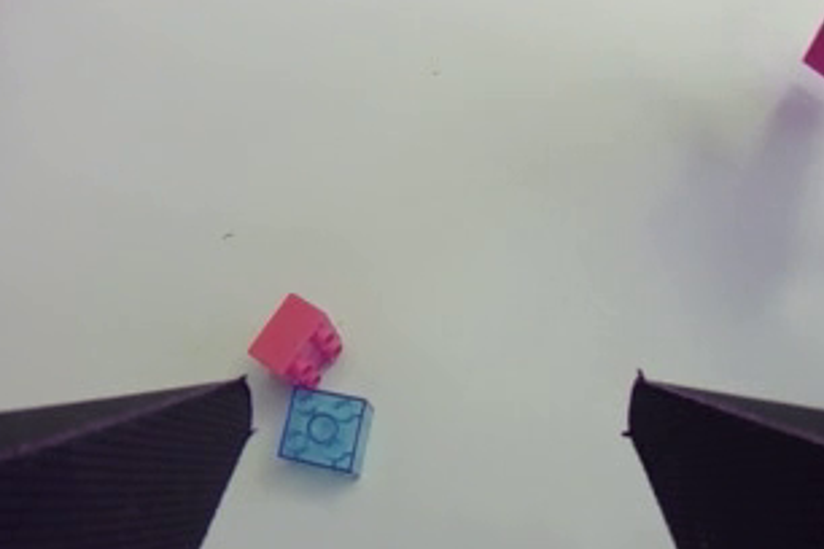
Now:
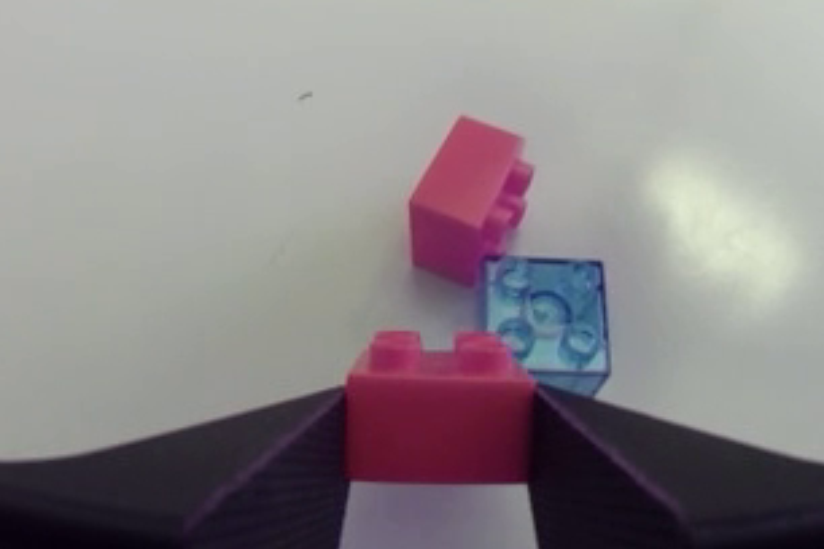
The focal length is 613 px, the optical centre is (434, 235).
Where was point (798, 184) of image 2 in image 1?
[580, 337]
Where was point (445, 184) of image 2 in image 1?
[269, 342]
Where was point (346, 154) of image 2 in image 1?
[246, 286]
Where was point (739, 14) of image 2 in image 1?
[597, 162]
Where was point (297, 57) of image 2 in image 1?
[229, 199]
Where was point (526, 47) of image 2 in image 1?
[390, 201]
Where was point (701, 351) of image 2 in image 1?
[443, 460]
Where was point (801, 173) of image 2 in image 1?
[587, 327]
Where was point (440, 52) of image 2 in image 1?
[325, 204]
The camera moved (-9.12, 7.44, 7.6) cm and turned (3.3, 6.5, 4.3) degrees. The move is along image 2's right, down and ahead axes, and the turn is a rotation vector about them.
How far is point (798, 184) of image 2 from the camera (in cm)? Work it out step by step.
Same point in image 1: (580, 337)
Lens distortion: too large to triangulate
Depth: about 19.0 cm
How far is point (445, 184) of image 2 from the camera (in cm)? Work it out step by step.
Same point in image 1: (269, 342)
Lens distortion: small
With the camera's turn undone = (269, 342) rotated by (-3.3, -6.5, -4.3) degrees = (200, 399)
Shift in x = 200 - 445 = -245 px
Pixels from centre = 200 - 434 = -234 px
Depth = (focal length * move right - pixels from centre * move ahead) / shift = (613 * (-9.12) - (-234) * 7.6) / (-245) = (-5590.56 - (-1778.4)) / (-245) = -3812.16 / (-245) = 15.6 cm
